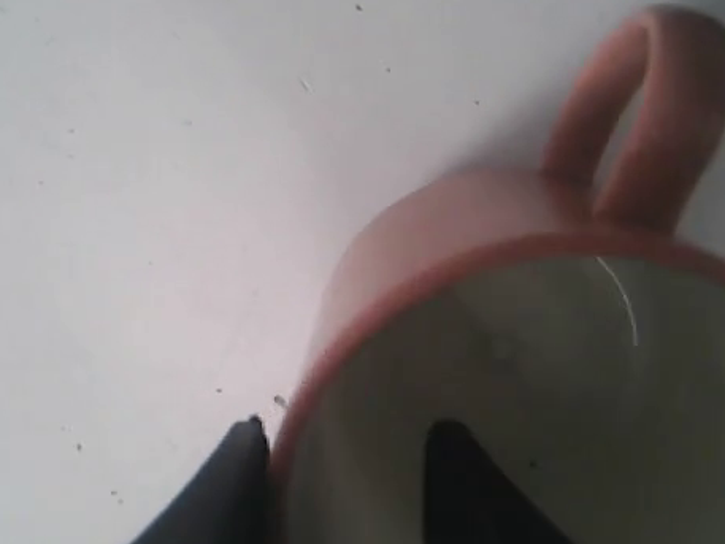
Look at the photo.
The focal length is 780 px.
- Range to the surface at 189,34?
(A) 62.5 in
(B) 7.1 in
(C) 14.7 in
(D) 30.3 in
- B
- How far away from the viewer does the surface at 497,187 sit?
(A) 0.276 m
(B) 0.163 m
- B
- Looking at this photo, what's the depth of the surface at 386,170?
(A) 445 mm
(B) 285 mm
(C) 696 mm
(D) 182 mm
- D
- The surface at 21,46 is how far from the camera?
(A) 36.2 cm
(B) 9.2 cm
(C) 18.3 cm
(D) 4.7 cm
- C
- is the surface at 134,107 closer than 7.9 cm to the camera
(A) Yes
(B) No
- B
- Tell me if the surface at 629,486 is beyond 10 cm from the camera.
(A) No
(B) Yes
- B
